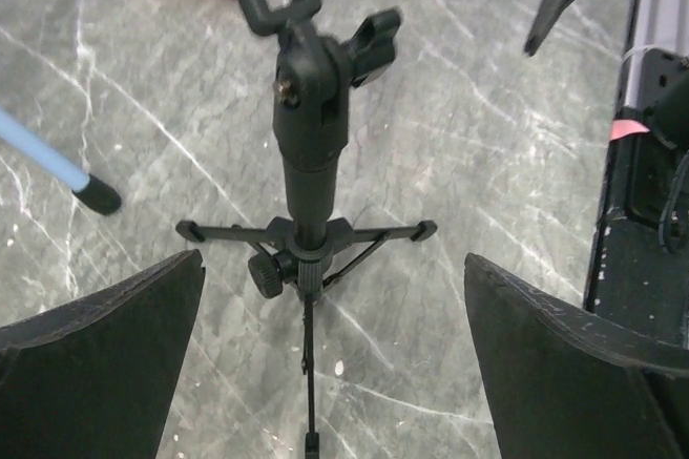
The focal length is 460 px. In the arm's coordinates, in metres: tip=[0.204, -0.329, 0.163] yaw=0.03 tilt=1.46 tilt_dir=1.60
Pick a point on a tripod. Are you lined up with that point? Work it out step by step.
Tripod: pixel (325, 67)
Going straight down, the gripper lands at: (323, 369)
Error right in the picture ≈ -0.005 m
Error up in the picture ≈ 0.027 m
Picture right, in the arm's axes = (cos(yaw), sin(yaw)) = (cos(0.03), sin(0.03)) = (1.000, 0.030)
Picture up, in the arm's axes = (-sin(yaw), cos(yaw)) = (-0.030, 1.000)
Move = error right · picture right + error up · picture up = -0.005 · (1.000, 0.030) + 0.027 · (-0.030, 1.000) = (-0.006, 0.027) m
Target = tip + move = (0.204, -0.329) + (-0.006, 0.027) = (0.198, -0.302) m
Distance to move = √((-0.006)² + 0.027²) = 0.028 m
Lined up (within 0.02 m)? 0.028 ≥ 0.02, so no
